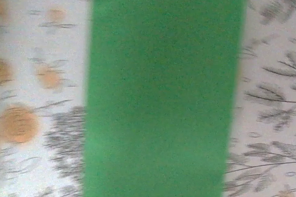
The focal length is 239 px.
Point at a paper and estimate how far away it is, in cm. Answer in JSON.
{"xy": [162, 126], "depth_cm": 16.4}
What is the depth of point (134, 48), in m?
0.158
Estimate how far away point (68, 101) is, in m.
0.168
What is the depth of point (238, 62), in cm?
15.4
